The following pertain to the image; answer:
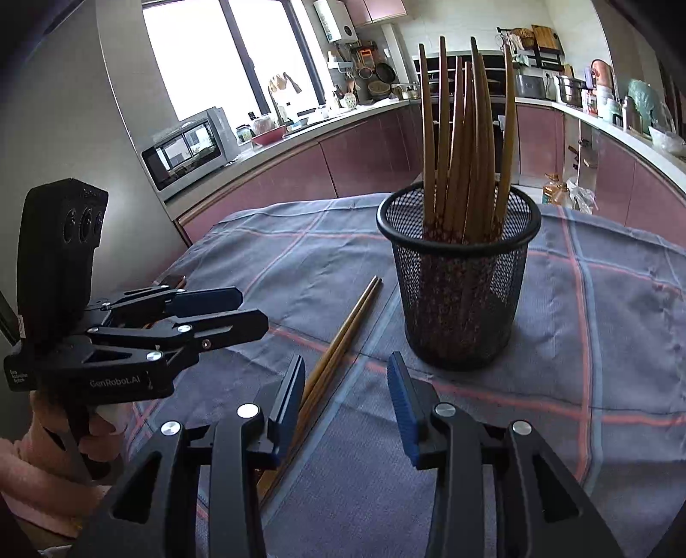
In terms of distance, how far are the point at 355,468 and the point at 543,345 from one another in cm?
14.7

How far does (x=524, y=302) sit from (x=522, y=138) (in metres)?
2.22

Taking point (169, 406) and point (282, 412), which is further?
point (169, 406)

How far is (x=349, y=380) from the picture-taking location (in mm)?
177

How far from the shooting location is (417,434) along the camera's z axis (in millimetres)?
72

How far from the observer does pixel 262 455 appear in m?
0.06

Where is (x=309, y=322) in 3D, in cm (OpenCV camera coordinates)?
(-3.1, 2.2, 23.0)

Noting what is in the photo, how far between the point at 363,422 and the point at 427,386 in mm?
73

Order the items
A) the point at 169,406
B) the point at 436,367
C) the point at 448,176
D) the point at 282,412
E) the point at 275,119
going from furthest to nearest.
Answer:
1. the point at 275,119
2. the point at 169,406
3. the point at 436,367
4. the point at 448,176
5. the point at 282,412

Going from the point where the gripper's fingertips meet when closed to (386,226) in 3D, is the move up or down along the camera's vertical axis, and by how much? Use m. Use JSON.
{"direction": "up", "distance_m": 0.070}

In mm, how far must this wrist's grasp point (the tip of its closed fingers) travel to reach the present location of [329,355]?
65

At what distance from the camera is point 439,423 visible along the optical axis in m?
0.07

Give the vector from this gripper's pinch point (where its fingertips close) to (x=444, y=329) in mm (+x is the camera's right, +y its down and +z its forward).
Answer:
(55, -18, 12)

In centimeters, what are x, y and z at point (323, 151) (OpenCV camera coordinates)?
(-9.6, -66.0, 106.3)

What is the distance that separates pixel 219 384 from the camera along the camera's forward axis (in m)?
0.20

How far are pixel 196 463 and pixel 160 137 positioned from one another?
1000 mm

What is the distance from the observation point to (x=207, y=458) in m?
0.06

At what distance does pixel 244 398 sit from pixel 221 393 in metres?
0.03

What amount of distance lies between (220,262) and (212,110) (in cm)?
77.1

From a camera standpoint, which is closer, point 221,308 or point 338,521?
point 338,521

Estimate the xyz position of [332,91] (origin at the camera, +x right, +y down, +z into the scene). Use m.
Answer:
(-0.102, -1.779, 1.770)

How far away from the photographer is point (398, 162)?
1775 mm

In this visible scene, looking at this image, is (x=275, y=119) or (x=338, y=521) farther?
(x=275, y=119)

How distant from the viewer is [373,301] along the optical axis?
0.743 feet

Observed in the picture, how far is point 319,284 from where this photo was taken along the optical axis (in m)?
0.27

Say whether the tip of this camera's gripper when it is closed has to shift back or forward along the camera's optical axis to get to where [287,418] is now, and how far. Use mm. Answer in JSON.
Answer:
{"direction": "back", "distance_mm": 48}

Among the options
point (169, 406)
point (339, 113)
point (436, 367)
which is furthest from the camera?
point (339, 113)
